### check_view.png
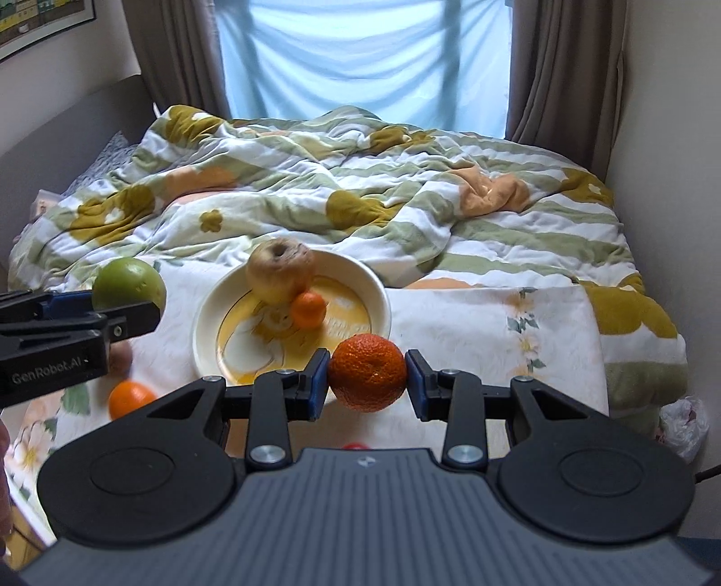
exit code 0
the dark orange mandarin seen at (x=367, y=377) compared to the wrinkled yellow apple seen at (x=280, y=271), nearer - The dark orange mandarin
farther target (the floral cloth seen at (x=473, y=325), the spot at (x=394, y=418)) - The floral cloth seen at (x=473, y=325)
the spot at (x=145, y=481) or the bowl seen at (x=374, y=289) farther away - The bowl seen at (x=374, y=289)
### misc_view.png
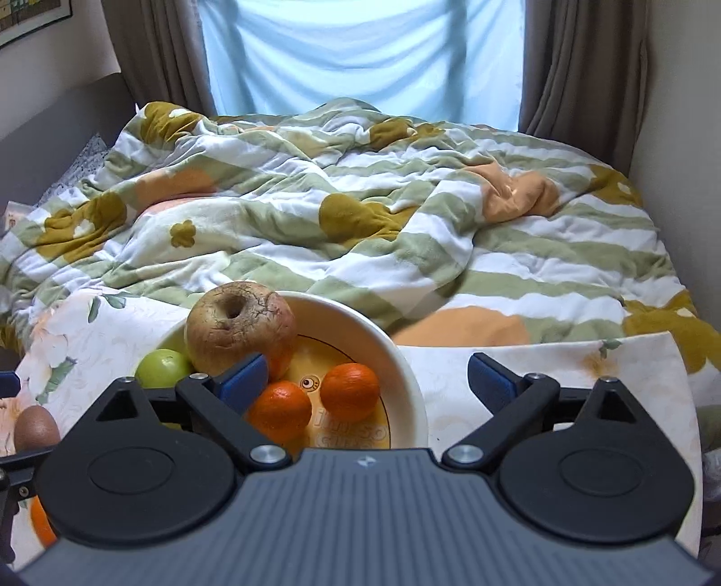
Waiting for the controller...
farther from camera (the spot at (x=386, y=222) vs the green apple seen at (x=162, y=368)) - The spot at (x=386, y=222)
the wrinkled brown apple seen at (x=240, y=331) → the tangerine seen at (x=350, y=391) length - 0.069m
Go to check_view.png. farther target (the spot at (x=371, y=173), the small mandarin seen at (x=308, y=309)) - The spot at (x=371, y=173)
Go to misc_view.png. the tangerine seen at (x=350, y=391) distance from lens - 0.178m
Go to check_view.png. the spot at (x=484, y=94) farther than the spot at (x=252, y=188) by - 0.331m
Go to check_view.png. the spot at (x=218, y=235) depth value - 0.753m
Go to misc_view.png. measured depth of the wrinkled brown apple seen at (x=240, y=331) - 0.174m
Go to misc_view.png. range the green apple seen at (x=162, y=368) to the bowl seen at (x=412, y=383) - 0.148m
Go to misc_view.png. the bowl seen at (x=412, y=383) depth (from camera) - 0.179m
